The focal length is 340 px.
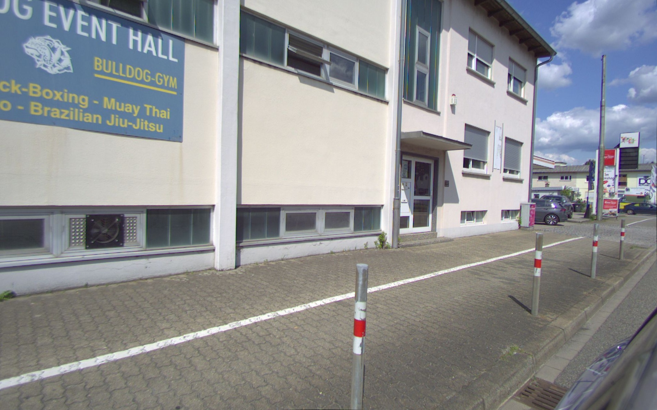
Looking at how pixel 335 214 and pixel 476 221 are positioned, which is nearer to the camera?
pixel 335 214

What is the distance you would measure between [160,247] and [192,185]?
999mm

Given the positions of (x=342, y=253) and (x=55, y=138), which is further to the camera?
(x=342, y=253)

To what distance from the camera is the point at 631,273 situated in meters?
6.58

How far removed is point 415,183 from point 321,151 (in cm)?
357

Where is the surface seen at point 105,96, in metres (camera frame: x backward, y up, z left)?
(-4.43, 1.31, 2.84)

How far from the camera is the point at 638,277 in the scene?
6704 mm

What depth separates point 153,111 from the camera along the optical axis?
4.80 meters

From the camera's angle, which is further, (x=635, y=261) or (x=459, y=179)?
(x=459, y=179)

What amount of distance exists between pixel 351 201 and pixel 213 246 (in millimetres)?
3223

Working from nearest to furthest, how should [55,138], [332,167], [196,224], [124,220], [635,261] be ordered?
[55,138] → [124,220] → [196,224] → [332,167] → [635,261]

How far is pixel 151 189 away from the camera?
4.85 metres

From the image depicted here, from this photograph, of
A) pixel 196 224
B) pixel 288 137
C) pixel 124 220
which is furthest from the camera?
pixel 288 137

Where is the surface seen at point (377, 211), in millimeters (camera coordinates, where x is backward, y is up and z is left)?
(-8333, -249, -1315)

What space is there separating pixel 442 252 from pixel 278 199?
405cm

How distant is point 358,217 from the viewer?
780cm

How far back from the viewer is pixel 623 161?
101 feet

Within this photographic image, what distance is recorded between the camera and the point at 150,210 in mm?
4879

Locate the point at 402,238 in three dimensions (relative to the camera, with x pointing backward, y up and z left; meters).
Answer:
(-8.42, -0.91, -1.96)

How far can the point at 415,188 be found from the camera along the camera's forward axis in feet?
30.7

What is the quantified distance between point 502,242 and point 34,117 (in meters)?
10.7

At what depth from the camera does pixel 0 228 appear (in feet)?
12.6

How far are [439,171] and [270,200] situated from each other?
5.79 m
